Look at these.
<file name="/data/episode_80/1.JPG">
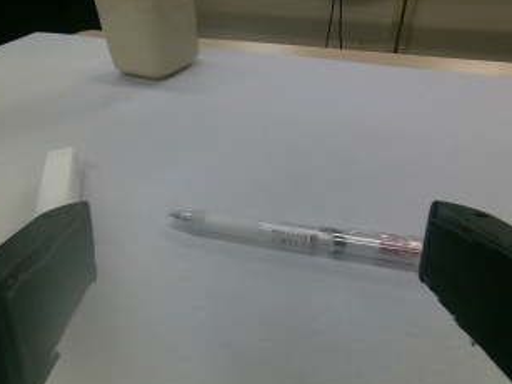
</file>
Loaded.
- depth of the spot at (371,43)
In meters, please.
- 1.438 metres
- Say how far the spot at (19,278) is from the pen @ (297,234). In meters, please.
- 0.142 metres
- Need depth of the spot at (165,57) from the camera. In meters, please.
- 0.367 metres
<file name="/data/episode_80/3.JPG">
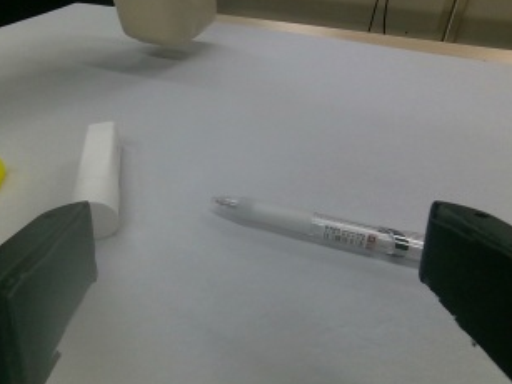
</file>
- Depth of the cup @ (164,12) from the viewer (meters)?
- 0.320 metres
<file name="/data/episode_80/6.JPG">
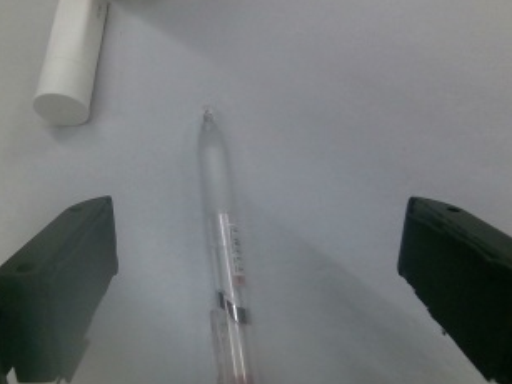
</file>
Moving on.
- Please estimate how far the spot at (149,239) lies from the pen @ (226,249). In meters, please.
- 0.033 metres
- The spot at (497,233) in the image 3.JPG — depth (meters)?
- 0.077 metres
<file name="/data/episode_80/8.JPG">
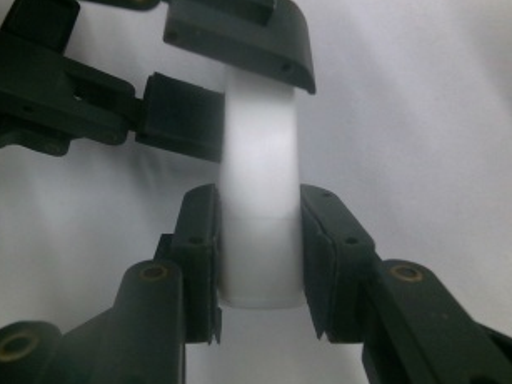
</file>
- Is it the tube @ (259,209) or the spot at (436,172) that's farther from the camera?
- The spot at (436,172)
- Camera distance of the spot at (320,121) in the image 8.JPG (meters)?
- 0.144 metres
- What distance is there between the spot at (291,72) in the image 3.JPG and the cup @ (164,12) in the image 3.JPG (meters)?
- 0.127 metres
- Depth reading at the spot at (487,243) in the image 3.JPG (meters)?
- 0.076 metres
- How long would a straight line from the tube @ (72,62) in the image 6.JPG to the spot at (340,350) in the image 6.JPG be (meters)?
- 0.165 metres
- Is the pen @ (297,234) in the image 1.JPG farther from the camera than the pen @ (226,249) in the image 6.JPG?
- Yep
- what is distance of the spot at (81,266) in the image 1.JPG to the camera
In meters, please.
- 0.079 metres
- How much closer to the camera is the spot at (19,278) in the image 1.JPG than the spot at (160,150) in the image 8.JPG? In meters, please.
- 0.092 metres
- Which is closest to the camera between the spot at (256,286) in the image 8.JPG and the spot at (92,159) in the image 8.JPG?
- The spot at (256,286) in the image 8.JPG
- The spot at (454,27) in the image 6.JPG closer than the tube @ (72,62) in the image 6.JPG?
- Nope
